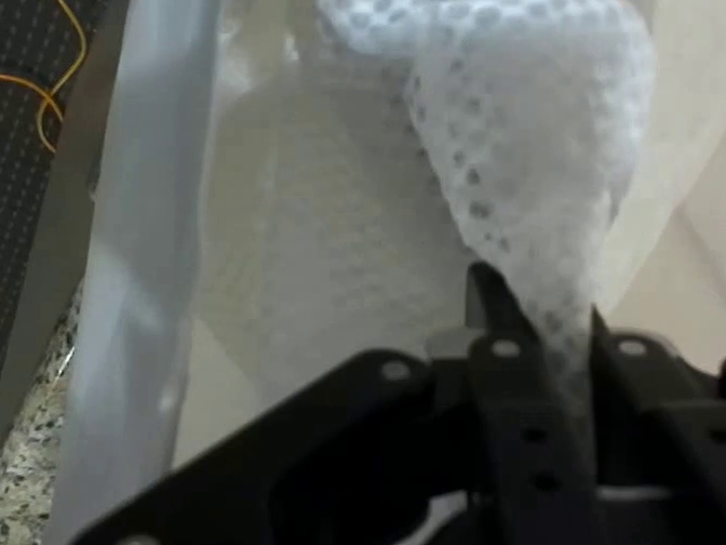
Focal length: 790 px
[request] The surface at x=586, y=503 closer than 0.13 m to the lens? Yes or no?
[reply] yes
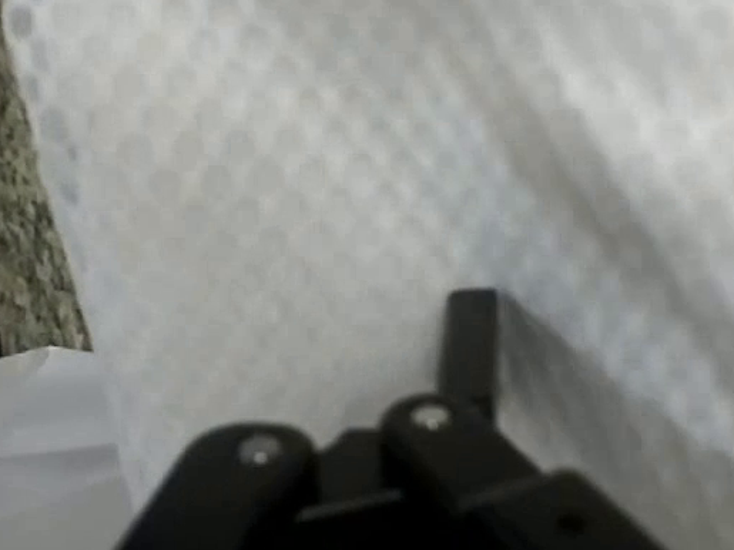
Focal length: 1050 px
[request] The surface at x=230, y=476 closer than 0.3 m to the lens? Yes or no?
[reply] yes
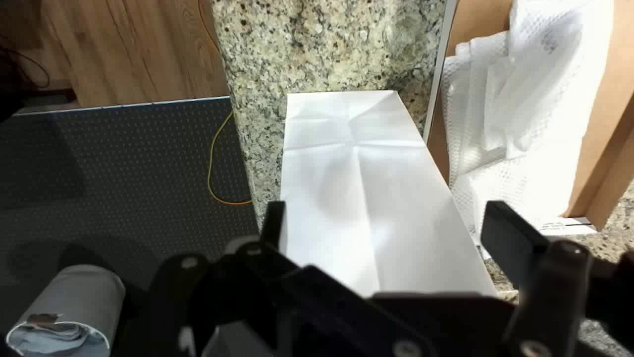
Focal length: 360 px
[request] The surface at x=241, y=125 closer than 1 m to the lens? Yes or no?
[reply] yes
